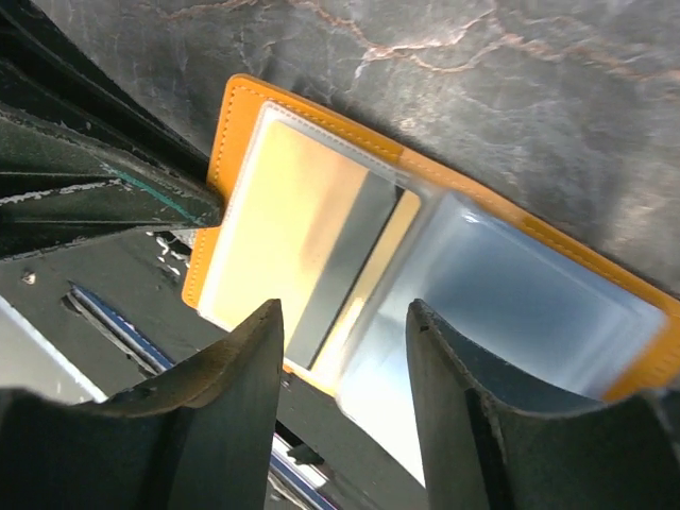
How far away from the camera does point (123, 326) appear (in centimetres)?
24.1

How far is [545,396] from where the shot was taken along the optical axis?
7.2 cm

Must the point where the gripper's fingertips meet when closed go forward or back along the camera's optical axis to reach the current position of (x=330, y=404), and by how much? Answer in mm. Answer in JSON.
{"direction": "forward", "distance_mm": 46}

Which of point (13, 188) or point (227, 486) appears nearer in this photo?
point (227, 486)

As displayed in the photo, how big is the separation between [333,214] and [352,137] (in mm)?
25

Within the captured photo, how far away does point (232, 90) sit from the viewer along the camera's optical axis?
145mm

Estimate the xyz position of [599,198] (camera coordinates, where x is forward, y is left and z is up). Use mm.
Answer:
(128, -74, 16)

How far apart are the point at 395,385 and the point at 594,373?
0.220ft

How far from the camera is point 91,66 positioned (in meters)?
0.144

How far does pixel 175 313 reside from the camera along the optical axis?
0.224 m

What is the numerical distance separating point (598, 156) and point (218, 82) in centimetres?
13.4

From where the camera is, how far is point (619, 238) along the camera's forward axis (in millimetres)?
129

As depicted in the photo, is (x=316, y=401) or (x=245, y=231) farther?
(x=316, y=401)

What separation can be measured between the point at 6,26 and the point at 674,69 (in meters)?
0.176

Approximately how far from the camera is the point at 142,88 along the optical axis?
19.4 centimetres

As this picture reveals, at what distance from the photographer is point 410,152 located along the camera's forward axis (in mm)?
143

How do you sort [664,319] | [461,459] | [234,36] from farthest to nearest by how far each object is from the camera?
[234,36] > [664,319] > [461,459]

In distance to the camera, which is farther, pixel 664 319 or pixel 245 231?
pixel 245 231

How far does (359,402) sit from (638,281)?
0.346ft

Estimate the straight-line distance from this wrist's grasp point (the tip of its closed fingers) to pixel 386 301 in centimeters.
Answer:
1.9

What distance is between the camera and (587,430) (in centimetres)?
4.2

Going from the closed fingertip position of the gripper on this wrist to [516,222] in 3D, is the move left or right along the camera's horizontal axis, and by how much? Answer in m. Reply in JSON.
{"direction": "right", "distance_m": 0.051}

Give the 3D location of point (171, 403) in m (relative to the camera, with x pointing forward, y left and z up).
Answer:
(0.070, 0.025, -0.022)

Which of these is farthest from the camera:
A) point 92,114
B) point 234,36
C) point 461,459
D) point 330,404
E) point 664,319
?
point 330,404

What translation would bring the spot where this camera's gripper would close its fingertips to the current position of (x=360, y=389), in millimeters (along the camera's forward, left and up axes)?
(29, -7, -35)

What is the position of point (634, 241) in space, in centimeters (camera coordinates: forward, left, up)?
(12.7, -8.4, 0.4)

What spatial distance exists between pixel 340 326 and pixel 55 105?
113 millimetres
